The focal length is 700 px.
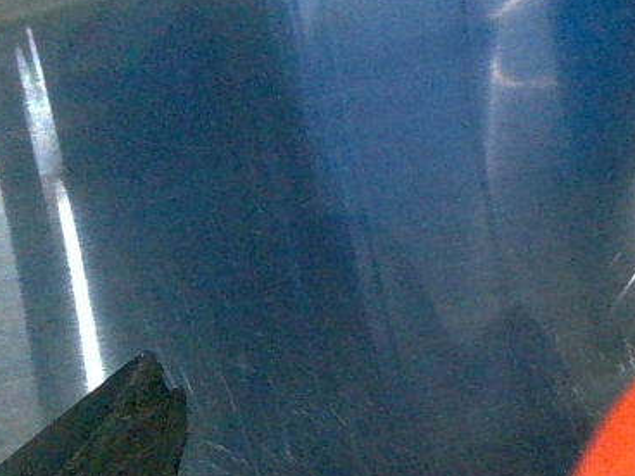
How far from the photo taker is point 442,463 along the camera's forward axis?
11.8 cm

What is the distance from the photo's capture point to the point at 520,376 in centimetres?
12.9

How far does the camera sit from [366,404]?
0.127m

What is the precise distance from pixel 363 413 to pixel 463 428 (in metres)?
0.018

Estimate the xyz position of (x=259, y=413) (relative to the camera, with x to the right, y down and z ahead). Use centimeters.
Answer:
(-1.0, 3.1, 12.6)

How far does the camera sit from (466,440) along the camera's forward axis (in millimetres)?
120

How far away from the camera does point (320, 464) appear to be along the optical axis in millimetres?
118

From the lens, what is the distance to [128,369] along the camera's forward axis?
0.307ft

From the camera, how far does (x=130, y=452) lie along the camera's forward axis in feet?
0.274

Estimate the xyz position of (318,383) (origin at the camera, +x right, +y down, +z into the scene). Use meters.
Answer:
(0.000, 0.027, 0.130)

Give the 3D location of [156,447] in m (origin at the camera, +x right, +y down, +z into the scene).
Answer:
(-0.020, 0.026, 0.090)

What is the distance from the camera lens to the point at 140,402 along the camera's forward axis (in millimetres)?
88

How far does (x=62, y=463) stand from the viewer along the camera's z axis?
0.076 m
